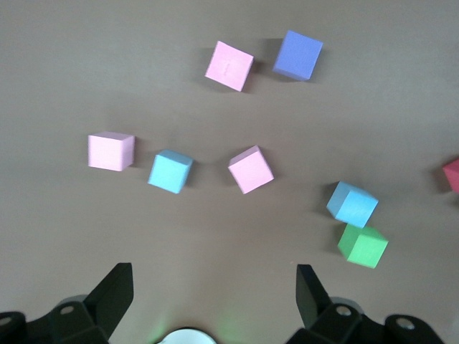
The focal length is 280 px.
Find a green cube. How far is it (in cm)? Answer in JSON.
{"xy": [362, 245], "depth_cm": 54.3}
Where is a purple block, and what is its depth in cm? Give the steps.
Location: (110, 150)
Edge pixels: (88, 149), (133, 152)
Apparent span = sqrt((133 - 88)^2 + (152 - 149)^2) = 45 px
Real span: about 8.2 cm
Distance = focal length * real span / apparent span = 280 * 8.2 / 45 = 51.0 cm
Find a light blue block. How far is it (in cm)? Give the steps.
Location: (171, 168)
Edge pixels: (153, 164), (187, 176)
Apparent span = sqrt((187 - 153)^2 + (176 - 164)^2) = 36 px
Real span: about 6.6 cm
Distance = focal length * real span / apparent span = 280 * 6.6 / 36 = 51.3 cm
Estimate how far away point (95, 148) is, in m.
0.512
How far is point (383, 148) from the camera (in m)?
0.548
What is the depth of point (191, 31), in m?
0.507
